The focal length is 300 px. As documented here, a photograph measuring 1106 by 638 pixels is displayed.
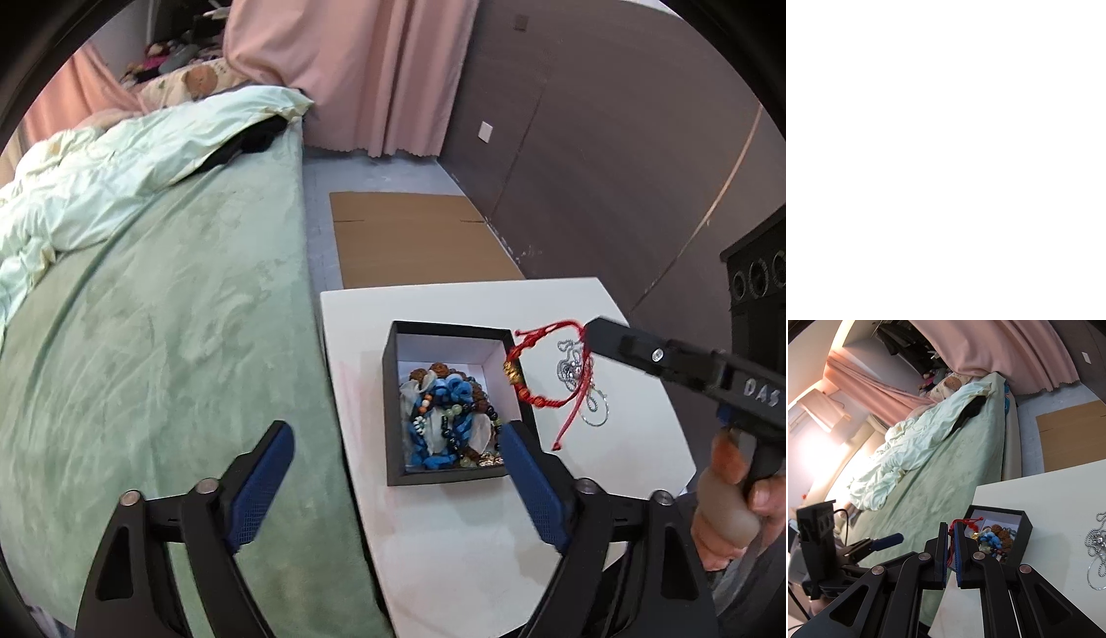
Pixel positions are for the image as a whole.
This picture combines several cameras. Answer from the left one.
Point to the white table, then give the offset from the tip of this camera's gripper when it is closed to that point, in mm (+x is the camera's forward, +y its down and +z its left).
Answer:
[467,540], offset (69, 125, -58)

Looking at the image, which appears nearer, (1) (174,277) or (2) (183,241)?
(1) (174,277)

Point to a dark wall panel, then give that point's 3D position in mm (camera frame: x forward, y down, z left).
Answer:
[614, 147], at (565, -564, -637)

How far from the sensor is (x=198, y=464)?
0.643 ft

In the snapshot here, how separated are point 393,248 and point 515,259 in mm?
510

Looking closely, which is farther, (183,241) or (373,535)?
(183,241)

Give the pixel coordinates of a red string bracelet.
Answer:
(536, 398)

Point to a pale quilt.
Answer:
(98, 172)

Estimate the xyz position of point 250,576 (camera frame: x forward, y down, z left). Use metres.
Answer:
(0.156, 0.177, 0.109)

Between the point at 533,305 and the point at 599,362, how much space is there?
12.0 cm

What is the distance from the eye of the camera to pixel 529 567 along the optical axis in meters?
0.187

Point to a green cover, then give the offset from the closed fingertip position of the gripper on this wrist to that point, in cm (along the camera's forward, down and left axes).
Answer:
(172, 319), offset (13.4, -5.9, 24.3)

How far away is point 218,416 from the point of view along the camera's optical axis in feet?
0.730

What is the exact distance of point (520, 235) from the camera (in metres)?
1.087

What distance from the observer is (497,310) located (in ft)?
1.137

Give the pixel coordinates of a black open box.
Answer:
[394,393]

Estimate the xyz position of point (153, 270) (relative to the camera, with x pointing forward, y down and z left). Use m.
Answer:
(0.295, -0.093, 0.319)

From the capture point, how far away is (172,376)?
0.758 feet

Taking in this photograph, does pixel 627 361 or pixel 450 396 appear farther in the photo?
pixel 450 396

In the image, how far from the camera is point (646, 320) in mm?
612

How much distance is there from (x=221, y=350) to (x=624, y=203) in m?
0.969

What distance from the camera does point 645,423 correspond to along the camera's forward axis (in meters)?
0.284

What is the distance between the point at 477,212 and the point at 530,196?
0.382m
